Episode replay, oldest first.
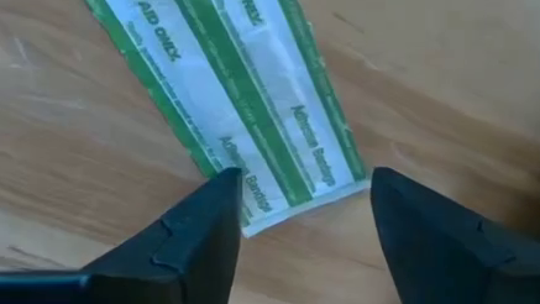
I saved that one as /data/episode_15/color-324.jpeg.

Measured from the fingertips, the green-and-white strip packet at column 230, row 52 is 4.2 centimetres away.
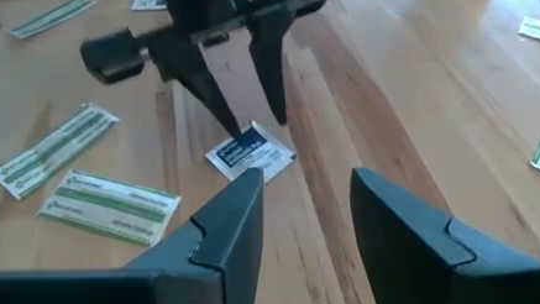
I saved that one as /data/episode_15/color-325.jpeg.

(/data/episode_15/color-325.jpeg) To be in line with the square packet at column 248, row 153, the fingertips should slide 3.0 centimetres to the left.
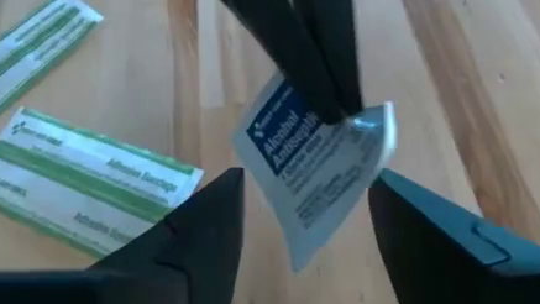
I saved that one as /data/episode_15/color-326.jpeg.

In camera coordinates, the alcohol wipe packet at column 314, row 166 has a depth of 10.2 centimetres.
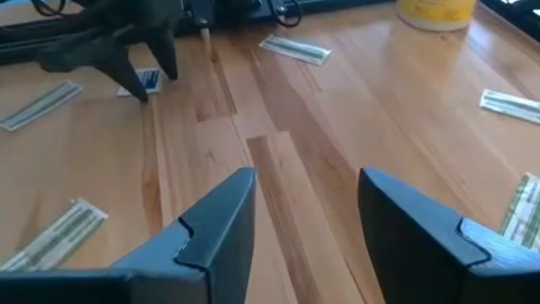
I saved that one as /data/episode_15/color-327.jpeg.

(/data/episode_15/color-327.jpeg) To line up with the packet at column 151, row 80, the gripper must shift left.
